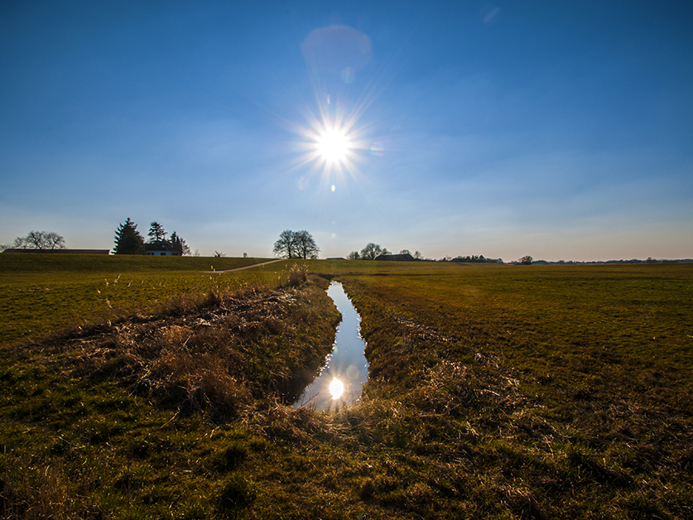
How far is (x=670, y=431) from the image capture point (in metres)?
6.02

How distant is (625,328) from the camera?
13001 mm

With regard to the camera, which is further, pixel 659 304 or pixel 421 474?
pixel 659 304

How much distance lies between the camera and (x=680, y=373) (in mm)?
8522

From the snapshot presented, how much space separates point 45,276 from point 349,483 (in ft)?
161

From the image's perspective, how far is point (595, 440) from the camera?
5.84m

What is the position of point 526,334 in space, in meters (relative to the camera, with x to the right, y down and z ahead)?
(8.28, 3.48, 12.79)

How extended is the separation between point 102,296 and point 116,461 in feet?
58.4

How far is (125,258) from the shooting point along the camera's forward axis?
6129 centimetres

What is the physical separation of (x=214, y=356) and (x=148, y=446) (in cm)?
391

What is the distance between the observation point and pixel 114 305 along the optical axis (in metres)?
15.2

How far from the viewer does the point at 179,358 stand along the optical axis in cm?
830

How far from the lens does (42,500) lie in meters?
3.48

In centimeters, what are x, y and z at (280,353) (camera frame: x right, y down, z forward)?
(-279, 402, 1167)

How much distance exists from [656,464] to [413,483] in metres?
4.61

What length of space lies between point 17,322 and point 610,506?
1910 centimetres

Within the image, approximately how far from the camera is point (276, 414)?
701 centimetres

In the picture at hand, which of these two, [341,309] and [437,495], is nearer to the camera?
[437,495]

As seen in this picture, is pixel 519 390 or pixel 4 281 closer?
pixel 519 390

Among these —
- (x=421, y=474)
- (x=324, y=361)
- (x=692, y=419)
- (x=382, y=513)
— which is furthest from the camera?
(x=324, y=361)

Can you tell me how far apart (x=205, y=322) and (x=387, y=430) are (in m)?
8.76

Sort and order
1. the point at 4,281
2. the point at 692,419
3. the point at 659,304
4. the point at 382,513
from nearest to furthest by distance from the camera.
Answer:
the point at 382,513
the point at 692,419
the point at 659,304
the point at 4,281

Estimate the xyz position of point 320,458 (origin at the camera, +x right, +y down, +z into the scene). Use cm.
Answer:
(-53, 415, 575)
